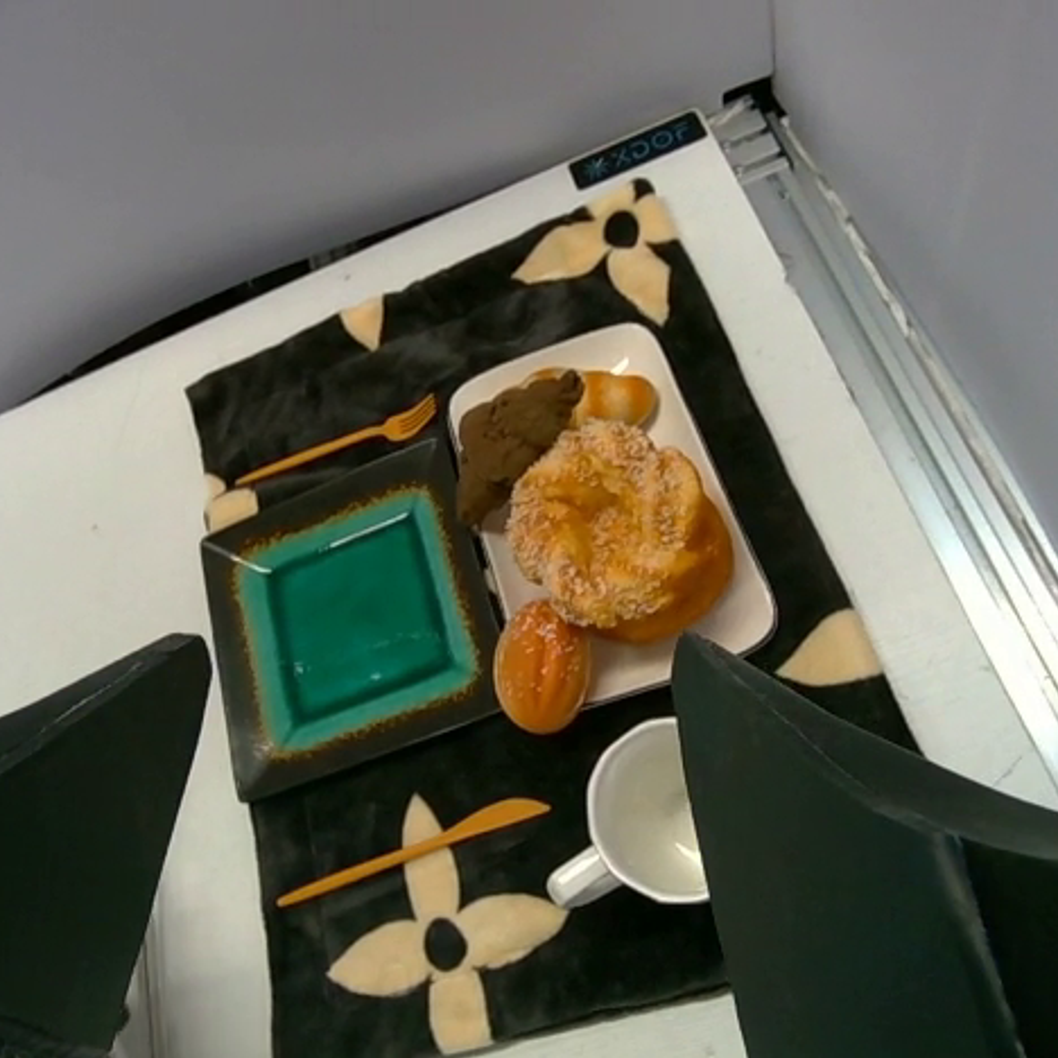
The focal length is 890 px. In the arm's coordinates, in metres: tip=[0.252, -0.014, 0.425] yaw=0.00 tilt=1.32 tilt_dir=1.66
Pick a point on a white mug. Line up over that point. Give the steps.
White mug: pixel (643, 848)
Spot straight below the gripper: (698, 857)
Error right in the image ≈ -0.018 m
Error up in the image ≈ -0.001 m
Image right, in the arm's axes = (cos(yaw), sin(yaw)) = (cos(0.00), sin(0.00)) = (1.000, 0.000)
Image up, in the arm's axes = (-sin(yaw), cos(yaw)) = (0.000, 1.000)
Move = error right × image right + error up × image up = -0.018 × (1.000, 0.000) + (-0.001) × (0.000, 1.000) = (-0.018, -0.001) m
New position = tip + move = (0.252, -0.014) + (-0.018, -0.001) = (0.234, -0.015) m
Distance to move = √((-0.018)² + (-0.001)²) = 0.018 m
Lined up already (within 0.02 m)? 0.018 < 0.02, so yes
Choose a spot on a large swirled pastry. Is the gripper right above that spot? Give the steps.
Large swirled pastry: pixel (618, 530)
Spot straight below the gripper: (698, 857)
Error right in the image ≈ -0.020 m
Error up in the image ≈ 0.172 m
Image right, in the arm's axes = (cos(yaw), sin(yaw)) = (cos(0.00), sin(0.00)) = (1.000, 0.000)
Image up, in the arm's axes = (-sin(yaw), cos(yaw)) = (0.000, 1.000)
Move = error right × image right + error up × image up = -0.020 × (1.000, 0.000) + 0.172 × (0.000, 1.000) = (-0.020, 0.172) m
New position = tip + move = (0.252, -0.014) + (-0.020, 0.172) = (0.232, 0.158) m
Distance to move = √((-0.020)² + 0.172²) = 0.173 m
Lined up (within 0.02 m)? 0.173 ≥ 0.02, so no
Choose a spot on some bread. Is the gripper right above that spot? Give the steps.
Bread: pixel (543, 654)
Spot straight below the gripper: (698, 857)
Error right in the image ≈ -0.069 m
Error up in the image ≈ 0.107 m
Image right, in the arm's axes = (cos(yaw), sin(yaw)) = (cos(0.00), sin(0.00)) = (1.000, 0.000)
Image up, in the arm's axes = (-sin(yaw), cos(yaw)) = (0.000, 1.000)
Move = error right × image right + error up × image up = -0.069 × (1.000, 0.000) + 0.107 × (0.000, 1.000) = (-0.069, 0.107) m
New position = tip + move = (0.252, -0.014) + (-0.069, 0.107) = (0.183, 0.093) m
Distance to move = √((-0.069)² + 0.107²) = 0.127 m
Lined up (within 0.02 m)? 0.127 ≥ 0.02, so no
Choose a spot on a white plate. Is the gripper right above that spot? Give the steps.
White plate: pixel (738, 622)
Spot straight below the gripper: (698, 857)
Error right in the image ≈ 0.037 m
Error up in the image ≈ 0.130 m
Image right, in the arm's axes = (cos(yaw), sin(yaw)) = (cos(0.00), sin(0.00)) = (1.000, 0.000)
Image up, in the arm's axes = (-sin(yaw), cos(yaw)) = (0.000, 1.000)
Move = error right × image right + error up × image up = 0.037 × (1.000, 0.000) + 0.130 × (0.000, 1.000) = (0.037, 0.130) m
New position = tip + move = (0.252, -0.014) + (0.037, 0.130) = (0.289, 0.116) m
Distance to move = √(0.037² + 0.130²) = 0.135 m
Lined up (within 0.02 m)? 0.135 ≥ 0.02, so no
